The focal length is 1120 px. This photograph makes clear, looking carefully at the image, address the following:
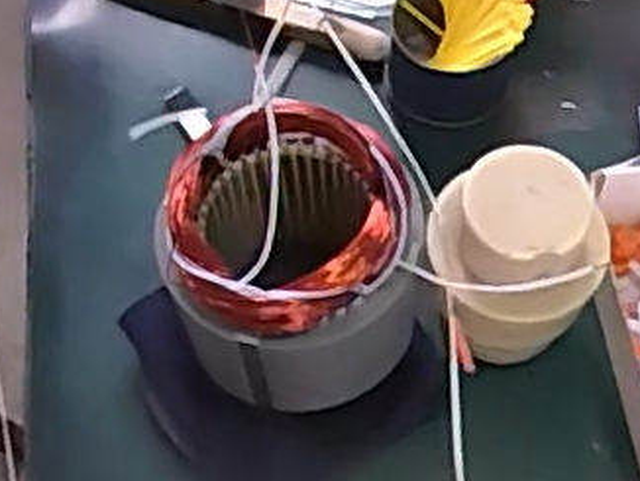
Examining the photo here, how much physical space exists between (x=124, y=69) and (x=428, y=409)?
0.401m

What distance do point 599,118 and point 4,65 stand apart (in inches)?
52.94

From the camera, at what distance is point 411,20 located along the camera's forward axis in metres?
0.873

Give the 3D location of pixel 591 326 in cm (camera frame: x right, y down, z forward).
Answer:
(18.5, 5.9, 74.9)

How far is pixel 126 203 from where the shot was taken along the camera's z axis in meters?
0.859

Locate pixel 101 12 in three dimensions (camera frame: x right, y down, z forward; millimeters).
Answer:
(-184, -192, 947)

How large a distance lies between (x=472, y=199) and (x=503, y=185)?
0.021m

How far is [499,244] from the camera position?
25.79 inches

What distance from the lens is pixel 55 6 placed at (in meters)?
0.954

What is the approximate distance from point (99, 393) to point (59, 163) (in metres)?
0.201

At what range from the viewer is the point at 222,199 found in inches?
27.40

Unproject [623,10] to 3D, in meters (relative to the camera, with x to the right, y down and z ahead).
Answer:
(0.254, -0.192, 0.919)

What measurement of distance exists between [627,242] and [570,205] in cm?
15.8

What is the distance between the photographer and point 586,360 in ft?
2.453

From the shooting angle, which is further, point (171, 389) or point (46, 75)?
point (46, 75)

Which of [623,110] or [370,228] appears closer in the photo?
[370,228]

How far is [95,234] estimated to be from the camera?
846 millimetres

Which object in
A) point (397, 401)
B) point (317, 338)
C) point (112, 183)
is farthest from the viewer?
point (112, 183)

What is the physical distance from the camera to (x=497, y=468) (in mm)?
721

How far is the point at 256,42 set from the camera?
914mm

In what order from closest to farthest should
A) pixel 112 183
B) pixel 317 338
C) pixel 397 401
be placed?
pixel 317 338 → pixel 397 401 → pixel 112 183

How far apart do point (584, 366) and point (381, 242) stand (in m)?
0.200

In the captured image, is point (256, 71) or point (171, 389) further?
point (256, 71)
